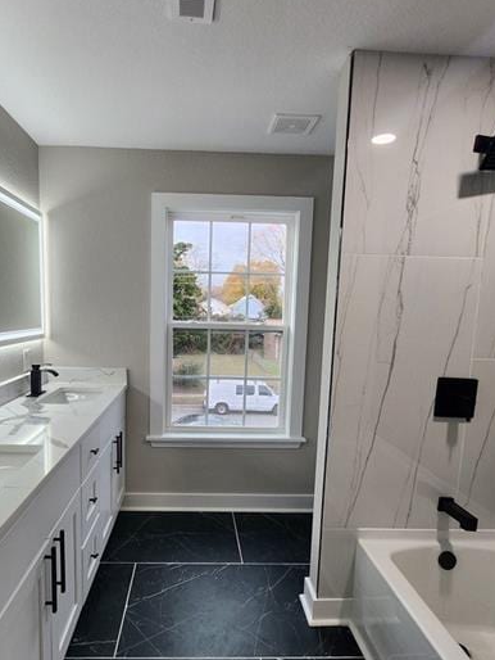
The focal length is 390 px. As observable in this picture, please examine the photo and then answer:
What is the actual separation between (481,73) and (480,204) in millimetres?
511

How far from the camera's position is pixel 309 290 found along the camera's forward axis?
272cm

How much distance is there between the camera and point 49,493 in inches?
45.5

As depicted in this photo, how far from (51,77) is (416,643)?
2645 millimetres

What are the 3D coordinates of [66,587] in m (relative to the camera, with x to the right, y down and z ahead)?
(-0.70, 0.99, 1.34)

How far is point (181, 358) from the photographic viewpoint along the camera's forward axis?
2.70 m

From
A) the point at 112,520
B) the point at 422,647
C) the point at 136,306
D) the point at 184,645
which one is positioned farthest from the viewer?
the point at 136,306

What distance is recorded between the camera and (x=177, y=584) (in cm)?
189

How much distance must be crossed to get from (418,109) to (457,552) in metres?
1.89

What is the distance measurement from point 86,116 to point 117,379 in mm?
1565

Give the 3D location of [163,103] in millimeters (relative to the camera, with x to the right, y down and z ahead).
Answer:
(-446, -1135, 1997)

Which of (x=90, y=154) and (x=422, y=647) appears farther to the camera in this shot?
(x=90, y=154)

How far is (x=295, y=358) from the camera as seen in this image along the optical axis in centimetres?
272

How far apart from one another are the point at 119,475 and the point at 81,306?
45.4 inches

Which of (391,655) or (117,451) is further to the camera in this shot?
(117,451)

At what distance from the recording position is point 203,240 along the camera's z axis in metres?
2.68

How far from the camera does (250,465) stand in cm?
269

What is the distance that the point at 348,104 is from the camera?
169 centimetres

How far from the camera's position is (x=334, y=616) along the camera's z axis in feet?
5.82

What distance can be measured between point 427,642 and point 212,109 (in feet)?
7.88

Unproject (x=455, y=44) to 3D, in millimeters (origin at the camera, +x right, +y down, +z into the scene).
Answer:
(777, -1084, 1673)

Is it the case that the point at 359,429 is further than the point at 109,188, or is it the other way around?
the point at 109,188

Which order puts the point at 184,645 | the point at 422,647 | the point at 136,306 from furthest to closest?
1. the point at 136,306
2. the point at 184,645
3. the point at 422,647
